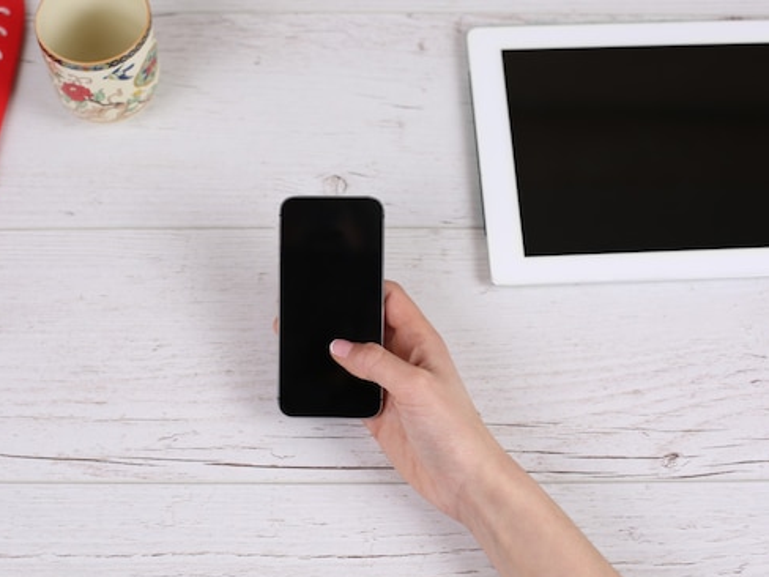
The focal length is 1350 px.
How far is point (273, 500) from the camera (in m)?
0.785
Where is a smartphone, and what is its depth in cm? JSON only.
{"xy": [328, 301], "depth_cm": 77.4}
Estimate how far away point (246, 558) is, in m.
0.774
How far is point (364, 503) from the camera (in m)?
0.786
